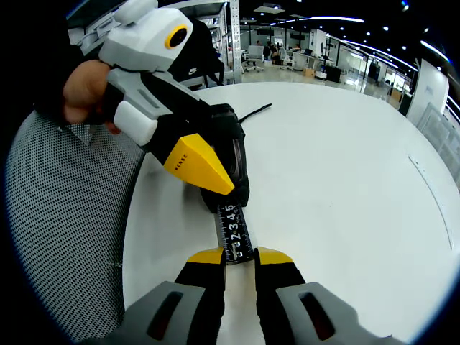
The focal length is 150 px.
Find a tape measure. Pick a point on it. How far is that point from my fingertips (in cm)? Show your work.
Where the fingertips would meet: pixel (240, 247), depth ≈ 12.5 cm
Tape measure: pixel (238, 251), depth ≈ 11.1 cm
Ahead = object depth - fingertip depth = 11.1 - 12.5 = -1.4 cm
Right of the fingertips ≈ -0.1 cm
Down from the fingertips ≈ -0.3 cm
Total distance = sqrt(ahead^2 + right^2 + down^2) = sqrt((-1.4)^2 + (-0.1)^2 + (-0.3)^2) = 1.4 cm
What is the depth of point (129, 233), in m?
0.138
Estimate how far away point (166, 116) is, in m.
0.091
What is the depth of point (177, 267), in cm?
11.7
